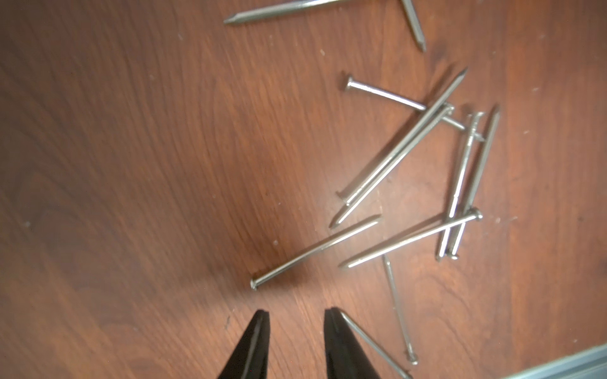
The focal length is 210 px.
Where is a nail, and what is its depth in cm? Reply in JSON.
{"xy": [378, 250], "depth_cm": 11.7}
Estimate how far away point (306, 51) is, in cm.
9.0
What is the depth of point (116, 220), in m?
0.101
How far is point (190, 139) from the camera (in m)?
0.095
